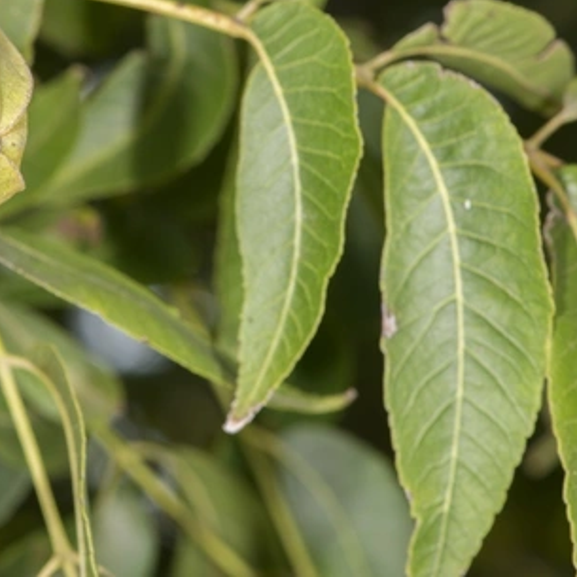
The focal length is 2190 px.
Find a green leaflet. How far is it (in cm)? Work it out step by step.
Position in the image: (290, 190)
Edge pixels: (244, 424), (309, 8)
Apparent size = sqrt((309 - 244)^2 + (424 - 8)^2) = 421 px
Physical size: about 5.9 cm
Depth = focal length * physical size / apparent size = 2190 * 5.9 / 421 = 30.7 cm
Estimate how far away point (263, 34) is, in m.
0.319
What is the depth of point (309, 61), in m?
0.312
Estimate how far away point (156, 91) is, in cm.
38.9
